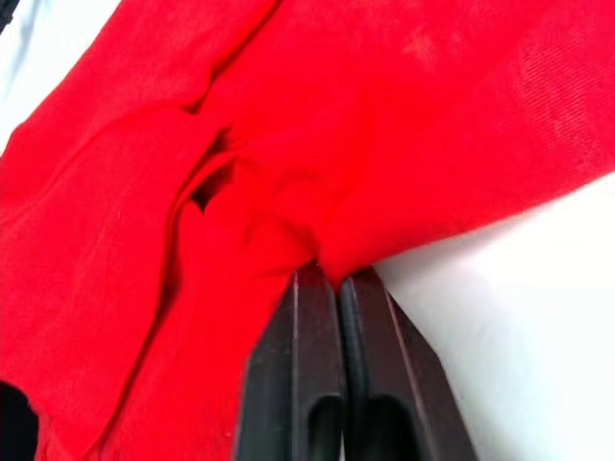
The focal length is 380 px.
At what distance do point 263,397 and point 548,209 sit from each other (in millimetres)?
64

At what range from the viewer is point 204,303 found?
0.326 feet

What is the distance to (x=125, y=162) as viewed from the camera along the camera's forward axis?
0.12m

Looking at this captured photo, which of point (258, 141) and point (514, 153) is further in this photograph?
point (258, 141)

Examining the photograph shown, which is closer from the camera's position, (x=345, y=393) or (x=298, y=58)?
(x=345, y=393)

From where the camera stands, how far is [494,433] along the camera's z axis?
0.244 ft

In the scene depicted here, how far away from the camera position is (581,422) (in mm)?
69

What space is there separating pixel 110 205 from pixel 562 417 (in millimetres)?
127

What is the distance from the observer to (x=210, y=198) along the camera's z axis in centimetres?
10.8

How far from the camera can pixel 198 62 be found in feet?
0.40

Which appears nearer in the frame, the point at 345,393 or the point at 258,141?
the point at 345,393

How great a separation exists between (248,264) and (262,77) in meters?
0.06

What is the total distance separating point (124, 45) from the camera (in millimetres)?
144

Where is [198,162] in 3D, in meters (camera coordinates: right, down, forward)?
(-0.032, -0.019, 0.109)

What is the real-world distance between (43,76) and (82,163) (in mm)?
151

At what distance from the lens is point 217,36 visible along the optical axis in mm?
120

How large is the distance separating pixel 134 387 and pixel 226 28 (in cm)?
11.1

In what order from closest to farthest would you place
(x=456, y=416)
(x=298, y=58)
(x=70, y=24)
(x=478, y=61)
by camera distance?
(x=456, y=416), (x=478, y=61), (x=298, y=58), (x=70, y=24)

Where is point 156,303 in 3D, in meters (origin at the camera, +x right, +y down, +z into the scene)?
(-0.042, 0.021, 0.104)

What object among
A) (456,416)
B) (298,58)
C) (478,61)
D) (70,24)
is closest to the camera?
(456,416)

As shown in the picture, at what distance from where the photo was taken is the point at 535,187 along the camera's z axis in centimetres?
7.2

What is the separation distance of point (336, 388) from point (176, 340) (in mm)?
60

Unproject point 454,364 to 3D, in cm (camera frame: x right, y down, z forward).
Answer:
(3.1, 2.9, 7.9)
